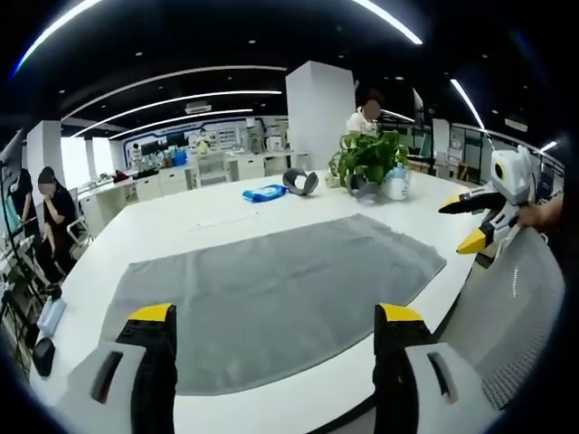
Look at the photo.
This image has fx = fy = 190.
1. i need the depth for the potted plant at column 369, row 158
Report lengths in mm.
710 mm
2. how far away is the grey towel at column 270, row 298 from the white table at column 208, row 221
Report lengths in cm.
39.7 cm
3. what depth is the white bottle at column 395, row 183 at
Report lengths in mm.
685 mm
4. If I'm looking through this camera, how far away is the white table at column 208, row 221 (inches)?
23.5 in
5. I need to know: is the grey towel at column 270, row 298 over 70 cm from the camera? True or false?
false
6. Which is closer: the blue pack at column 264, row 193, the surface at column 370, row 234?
the surface at column 370, row 234
